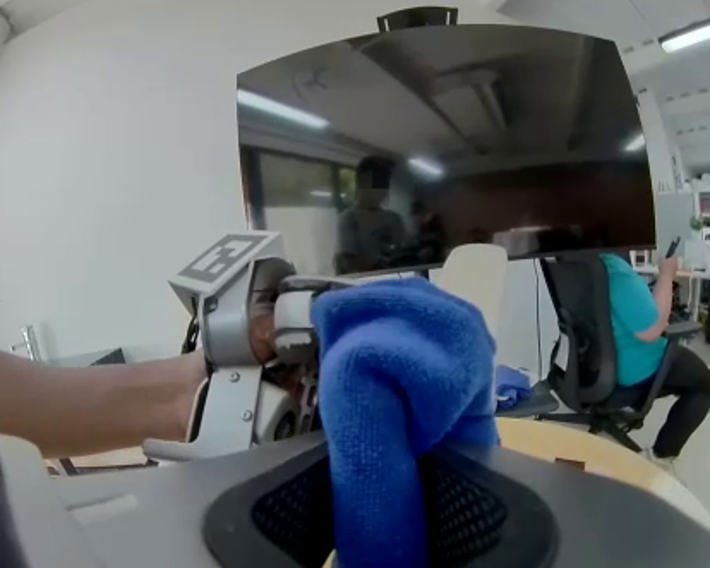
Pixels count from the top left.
The distance between the camera and the blue cloth at (398, 381) comes out to 0.077 meters.
The z-distance from the camera to the surface at (388, 515) is 0.072 meters.
From the viewpoint, the surface at (187, 247) is farther than the surface at (470, 78) by approximately 0.451 meters.
The surface at (451, 347) and the surface at (556, 285) differ in depth, and the closer of them is the surface at (451, 347).
The z-distance from the camera to the surface at (436, 139) is 0.595 meters.
The estimated depth of the surface at (481, 114) from the camera is 0.558 meters.
The straight-line distance between the blue cloth at (398, 381) and the surface at (451, 347) is 0.022 meters.
